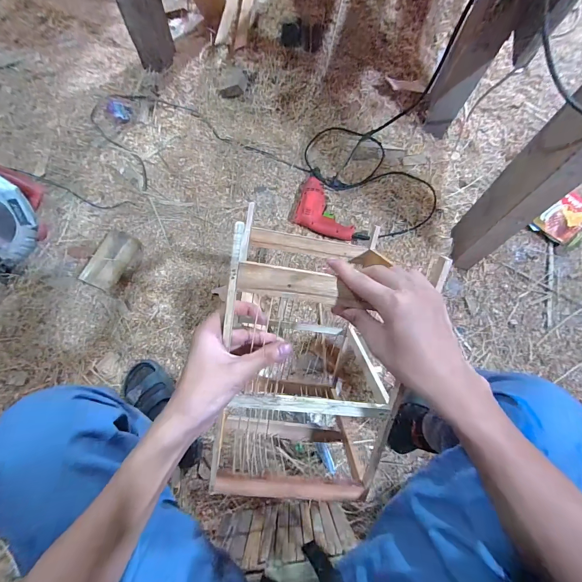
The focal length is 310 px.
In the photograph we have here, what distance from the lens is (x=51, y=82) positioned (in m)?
1.048

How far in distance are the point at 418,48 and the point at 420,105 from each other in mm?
317

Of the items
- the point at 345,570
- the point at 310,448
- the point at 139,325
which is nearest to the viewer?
the point at 345,570

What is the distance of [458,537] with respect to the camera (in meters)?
0.315

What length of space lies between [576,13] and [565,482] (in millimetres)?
1783

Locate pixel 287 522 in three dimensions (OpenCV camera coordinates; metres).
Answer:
(-0.006, 0.453, 0.608)

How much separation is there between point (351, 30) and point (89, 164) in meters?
0.911

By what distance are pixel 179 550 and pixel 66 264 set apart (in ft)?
2.628

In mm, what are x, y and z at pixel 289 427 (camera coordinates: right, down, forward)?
(-3, 237, 537)

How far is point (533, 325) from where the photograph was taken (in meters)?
0.852

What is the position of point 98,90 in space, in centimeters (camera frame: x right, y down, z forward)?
(-65.0, -67.4, 104.6)

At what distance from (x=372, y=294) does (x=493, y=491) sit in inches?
7.70

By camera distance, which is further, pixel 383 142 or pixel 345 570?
pixel 383 142

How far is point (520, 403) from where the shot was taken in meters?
0.309

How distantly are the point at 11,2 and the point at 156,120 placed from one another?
78.8 centimetres

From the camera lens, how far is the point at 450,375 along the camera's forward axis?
0.255 metres

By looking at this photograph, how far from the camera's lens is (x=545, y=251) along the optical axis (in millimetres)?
921

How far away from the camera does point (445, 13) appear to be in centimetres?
115.6

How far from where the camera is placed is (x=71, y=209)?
91.3cm

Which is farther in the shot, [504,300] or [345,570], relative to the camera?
[504,300]

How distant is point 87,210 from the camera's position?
36.12 inches

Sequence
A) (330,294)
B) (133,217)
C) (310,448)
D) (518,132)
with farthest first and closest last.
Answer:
(518,132) → (133,217) → (310,448) → (330,294)
